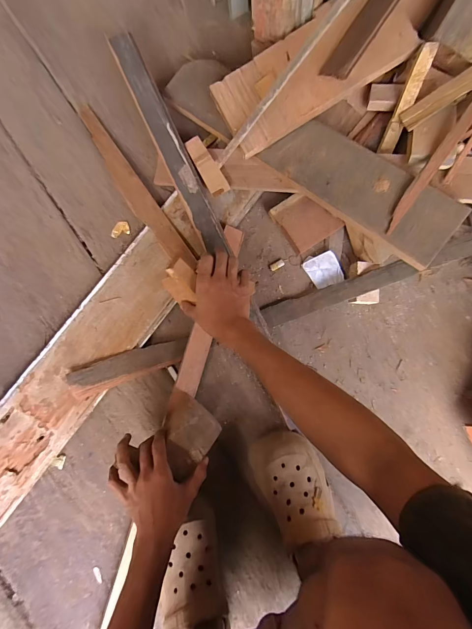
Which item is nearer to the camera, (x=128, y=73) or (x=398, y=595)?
(x=398, y=595)

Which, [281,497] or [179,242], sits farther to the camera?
[179,242]

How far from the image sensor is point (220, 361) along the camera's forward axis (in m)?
0.579

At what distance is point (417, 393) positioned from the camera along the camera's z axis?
609 mm

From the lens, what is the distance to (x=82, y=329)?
0.544 metres

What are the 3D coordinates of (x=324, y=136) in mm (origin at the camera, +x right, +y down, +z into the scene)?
(144, -289, 506)

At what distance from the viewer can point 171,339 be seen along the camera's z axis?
1.872 feet

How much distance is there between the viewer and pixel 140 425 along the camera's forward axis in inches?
22.14

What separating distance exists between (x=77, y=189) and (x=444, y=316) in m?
0.755

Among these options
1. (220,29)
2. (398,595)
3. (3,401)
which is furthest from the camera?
(220,29)

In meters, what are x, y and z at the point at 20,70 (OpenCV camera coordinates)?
(-0.405, -0.461, 0.586)

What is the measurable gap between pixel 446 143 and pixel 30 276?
28.18 inches

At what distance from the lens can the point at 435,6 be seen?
0.494 meters

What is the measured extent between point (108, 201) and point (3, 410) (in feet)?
1.337

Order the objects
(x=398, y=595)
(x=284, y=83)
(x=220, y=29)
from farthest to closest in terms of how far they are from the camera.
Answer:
1. (x=220, y=29)
2. (x=284, y=83)
3. (x=398, y=595)

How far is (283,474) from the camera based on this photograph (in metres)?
0.505

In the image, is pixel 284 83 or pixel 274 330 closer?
pixel 284 83

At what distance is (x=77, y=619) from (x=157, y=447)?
363 millimetres

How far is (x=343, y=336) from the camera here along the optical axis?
59.9 centimetres

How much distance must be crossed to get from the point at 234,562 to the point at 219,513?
9.2 cm

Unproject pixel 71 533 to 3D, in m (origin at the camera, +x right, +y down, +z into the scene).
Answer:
(-0.284, 0.377, 0.536)

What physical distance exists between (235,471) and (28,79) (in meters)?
0.827

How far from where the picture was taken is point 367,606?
0.563 ft
